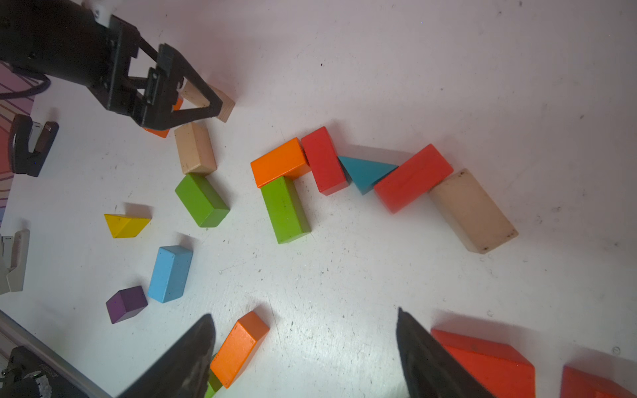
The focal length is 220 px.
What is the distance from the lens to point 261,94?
293 millimetres

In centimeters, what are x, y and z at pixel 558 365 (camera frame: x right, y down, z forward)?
(19.7, 12.3, 17.5)

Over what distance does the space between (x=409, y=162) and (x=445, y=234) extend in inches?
2.91

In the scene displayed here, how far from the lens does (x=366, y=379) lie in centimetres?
21.6

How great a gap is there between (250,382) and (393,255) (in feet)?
0.678

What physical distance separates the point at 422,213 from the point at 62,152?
605mm

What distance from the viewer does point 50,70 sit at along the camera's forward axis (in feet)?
0.588

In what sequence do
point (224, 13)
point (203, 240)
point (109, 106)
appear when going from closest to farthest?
point (109, 106) → point (203, 240) → point (224, 13)

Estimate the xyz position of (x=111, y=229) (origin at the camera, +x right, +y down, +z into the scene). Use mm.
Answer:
(-271, 39, 305)

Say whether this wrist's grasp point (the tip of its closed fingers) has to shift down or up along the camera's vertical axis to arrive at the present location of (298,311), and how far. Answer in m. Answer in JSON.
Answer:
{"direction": "down", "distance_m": 0.065}

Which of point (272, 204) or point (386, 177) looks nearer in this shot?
point (386, 177)

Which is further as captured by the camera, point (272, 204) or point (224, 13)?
point (224, 13)

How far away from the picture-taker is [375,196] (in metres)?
0.233

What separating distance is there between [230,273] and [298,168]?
0.148 m

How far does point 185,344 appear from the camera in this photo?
0.072 meters

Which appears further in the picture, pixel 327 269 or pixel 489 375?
pixel 327 269

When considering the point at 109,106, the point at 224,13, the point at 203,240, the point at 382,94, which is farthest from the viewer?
the point at 224,13

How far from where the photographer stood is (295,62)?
11.18 inches

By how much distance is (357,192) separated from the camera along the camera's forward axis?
240 mm

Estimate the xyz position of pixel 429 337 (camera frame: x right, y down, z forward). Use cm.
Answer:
(4.2, 4.6, 7.8)

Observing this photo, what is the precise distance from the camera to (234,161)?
0.294 m

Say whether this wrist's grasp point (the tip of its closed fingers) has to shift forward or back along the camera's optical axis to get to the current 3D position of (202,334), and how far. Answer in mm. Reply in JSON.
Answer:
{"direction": "back", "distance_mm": 18}

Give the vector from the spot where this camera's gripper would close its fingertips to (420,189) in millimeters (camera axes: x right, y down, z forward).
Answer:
(95, -58, 97)

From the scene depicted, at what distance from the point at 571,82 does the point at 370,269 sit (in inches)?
9.37

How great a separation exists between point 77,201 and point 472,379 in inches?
21.46

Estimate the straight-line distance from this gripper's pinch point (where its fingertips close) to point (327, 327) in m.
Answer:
0.157

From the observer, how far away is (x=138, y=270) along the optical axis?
0.320 meters
